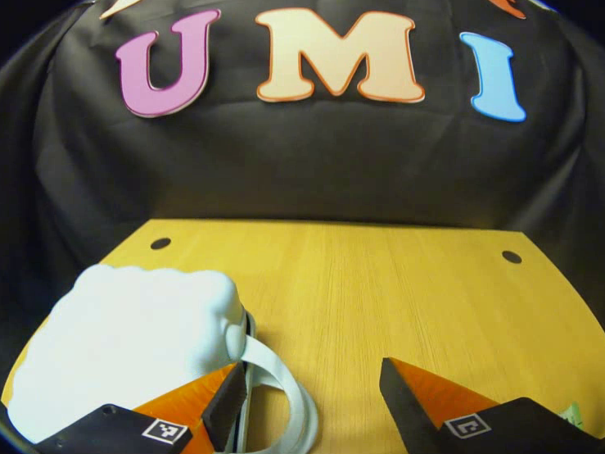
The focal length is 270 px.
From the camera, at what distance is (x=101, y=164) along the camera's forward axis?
0.59 m

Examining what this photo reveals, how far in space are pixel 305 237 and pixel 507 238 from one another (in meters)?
0.56

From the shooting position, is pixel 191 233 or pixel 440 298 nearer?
pixel 440 298

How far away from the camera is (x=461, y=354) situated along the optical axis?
29.4 centimetres

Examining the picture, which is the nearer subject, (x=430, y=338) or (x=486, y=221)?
(x=430, y=338)

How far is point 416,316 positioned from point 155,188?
2.322 feet

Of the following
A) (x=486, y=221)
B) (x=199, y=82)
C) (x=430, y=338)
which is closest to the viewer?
(x=430, y=338)

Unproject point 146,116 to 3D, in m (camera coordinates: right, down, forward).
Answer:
(-0.379, -0.318, 0.509)

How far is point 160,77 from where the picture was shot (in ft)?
1.47

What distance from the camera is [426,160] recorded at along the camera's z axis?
536mm

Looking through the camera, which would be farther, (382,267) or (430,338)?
(382,267)

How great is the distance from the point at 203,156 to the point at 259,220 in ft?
0.77

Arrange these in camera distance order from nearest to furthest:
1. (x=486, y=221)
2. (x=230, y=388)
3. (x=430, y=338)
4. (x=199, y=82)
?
(x=230, y=388), (x=430, y=338), (x=199, y=82), (x=486, y=221)

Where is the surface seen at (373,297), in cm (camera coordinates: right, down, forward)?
(12.1, 13.5, 41.7)

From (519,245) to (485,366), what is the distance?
0.45 m

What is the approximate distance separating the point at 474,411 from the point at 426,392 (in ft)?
0.09

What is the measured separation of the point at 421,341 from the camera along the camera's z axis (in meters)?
0.32

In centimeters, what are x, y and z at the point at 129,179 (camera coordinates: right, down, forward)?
(-49.0, -16.9, 62.1)

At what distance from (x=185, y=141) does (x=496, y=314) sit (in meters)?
0.77

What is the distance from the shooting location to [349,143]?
1.750 ft

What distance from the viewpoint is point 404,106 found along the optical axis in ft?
1.53

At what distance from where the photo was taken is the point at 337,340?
341 mm

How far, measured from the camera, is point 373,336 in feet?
1.13
